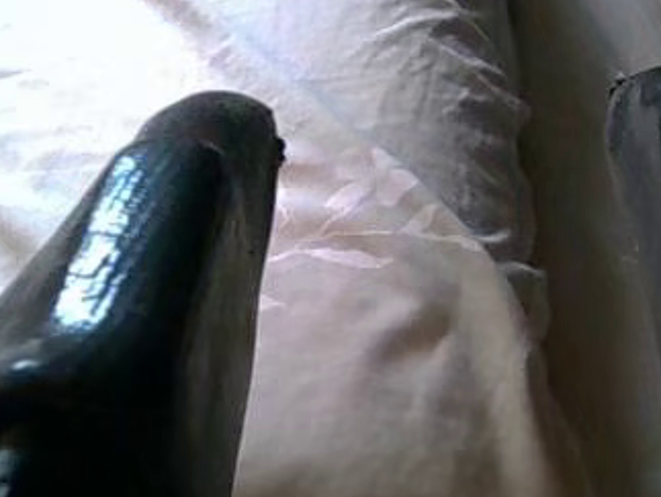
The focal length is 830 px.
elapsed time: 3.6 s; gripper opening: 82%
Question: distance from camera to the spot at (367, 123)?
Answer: 14.9 inches

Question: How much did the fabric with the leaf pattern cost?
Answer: The price of the fabric cannot be determined from the photo.

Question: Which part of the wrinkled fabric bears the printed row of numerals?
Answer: None; it bears a leaf-like pattern.

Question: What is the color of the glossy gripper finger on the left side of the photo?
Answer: Black

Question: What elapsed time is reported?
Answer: 3.6 s

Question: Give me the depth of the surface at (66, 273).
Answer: 2.5 inches

